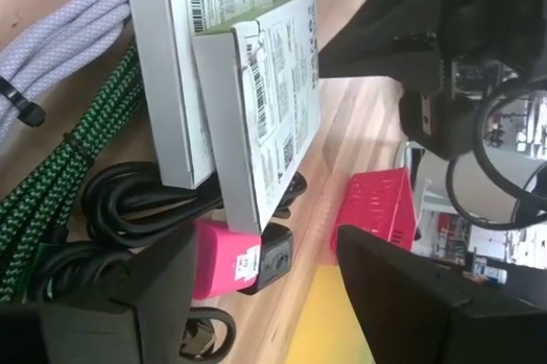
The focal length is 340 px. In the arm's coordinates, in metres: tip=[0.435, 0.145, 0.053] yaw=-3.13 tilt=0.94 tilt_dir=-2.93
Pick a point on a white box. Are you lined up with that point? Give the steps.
White box: at (255, 51)
Where the gripper would land if it went straight down: (165, 209)
Gap right in the image ≈ 0.016 m
Gap up in the image ≈ 0.060 m
Image right, in the arm's axes = (cos(yaw), sin(yaw)) = (cos(-3.13), sin(-3.13)) = (-1.000, -0.012)
Image up, in the arm's axes = (-sin(yaw), cos(yaw)) = (0.012, -1.000)
Move = gap right × image right + gap up × image up = 0.016 × (-1.000, -0.012) + 0.060 × (0.012, -1.000) = (-0.015, -0.060) m
Goal = tip + move = (0.435, 0.145) + (-0.015, -0.060) = (0.420, 0.085) m
Length of the move = √((-0.015)² + (-0.060)²) = 0.062 m
Lined up (within 0.02 m)? 0.062 ≥ 0.02, so no
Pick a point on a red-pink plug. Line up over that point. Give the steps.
Red-pink plug: at (230, 249)
Where the gripper would land if it went straight down: (165, 209)
Gap right in the image ≈ 0.024 m
Gap up in the image ≈ -0.022 m
Image right, in the arm's axes = (cos(yaw), sin(yaw)) = (cos(-3.13), sin(-3.13)) = (-1.000, -0.012)
Image up, in the arm's axes = (-sin(yaw), cos(yaw)) = (0.012, -1.000)
Move = gap right × image right + gap up × image up = 0.024 × (-1.000, -0.012) + (-0.022) × (0.012, -1.000) = (-0.024, 0.022) m
Goal = tip + move = (0.435, 0.145) + (-0.024, 0.022) = (0.411, 0.167) m
Length of the move = √((-0.024)² + 0.022²) = 0.033 m
Lined up before moving (within 0.02 m)? 0.033 ≥ 0.02, so no
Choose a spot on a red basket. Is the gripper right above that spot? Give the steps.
Red basket: at (378, 208)
Where the gripper would land if it went straight down: (165, 209)
Gap right in the image ≈ 0.258 m
Gap up in the image ≈ -0.056 m
Image right, in the arm's axes = (cos(yaw), sin(yaw)) = (cos(-3.13), sin(-3.13)) = (-1.000, -0.012)
Image up, in the arm's axes = (-sin(yaw), cos(yaw)) = (0.012, -1.000)
Move = gap right × image right + gap up × image up = 0.258 × (-1.000, -0.012) + (-0.056) × (0.012, -1.000) = (-0.259, 0.053) m
Goal = tip + move = (0.435, 0.145) + (-0.259, 0.053) = (0.176, 0.198) m
Length of the move = √((-0.259)² + 0.053²) = 0.264 m
Lined up (within 0.02 m)? 0.264 ≥ 0.02, so no
